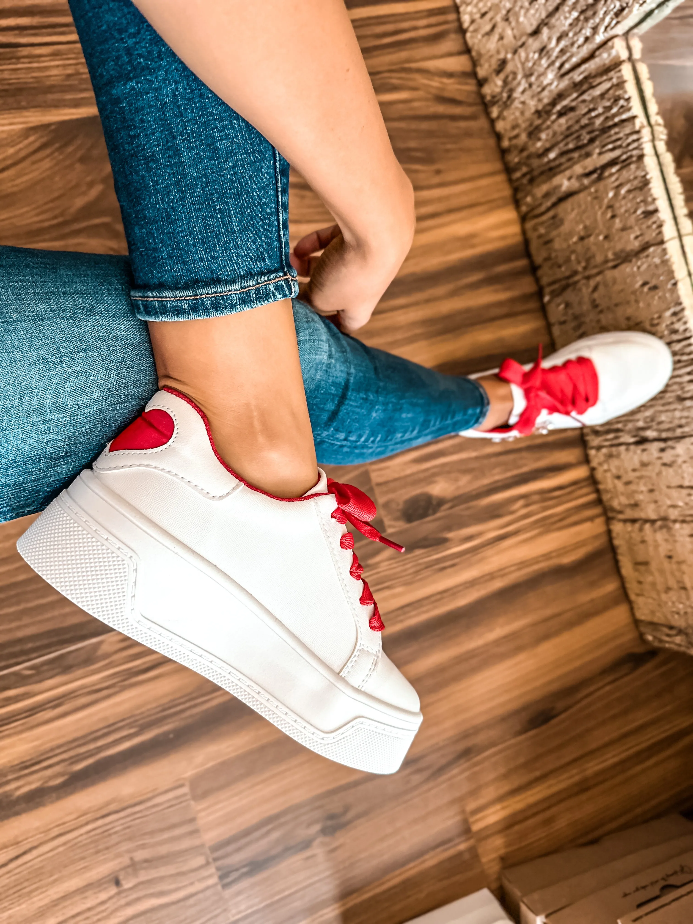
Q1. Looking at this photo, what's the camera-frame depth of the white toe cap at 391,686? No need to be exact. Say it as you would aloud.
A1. twenty inches

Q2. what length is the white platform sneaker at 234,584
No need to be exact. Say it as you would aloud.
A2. ten inches

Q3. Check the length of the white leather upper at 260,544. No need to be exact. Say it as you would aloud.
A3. ten inches

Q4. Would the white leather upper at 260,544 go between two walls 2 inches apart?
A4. no

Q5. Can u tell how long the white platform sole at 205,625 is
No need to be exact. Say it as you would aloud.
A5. eleven inches

